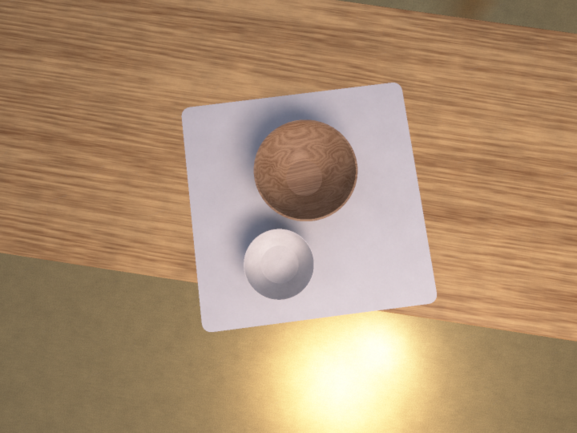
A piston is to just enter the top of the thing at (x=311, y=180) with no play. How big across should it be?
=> 17.3 cm
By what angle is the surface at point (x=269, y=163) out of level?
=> 49°
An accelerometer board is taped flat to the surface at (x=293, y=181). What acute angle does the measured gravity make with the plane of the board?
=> 90°
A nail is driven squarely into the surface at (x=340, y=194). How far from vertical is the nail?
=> 54°
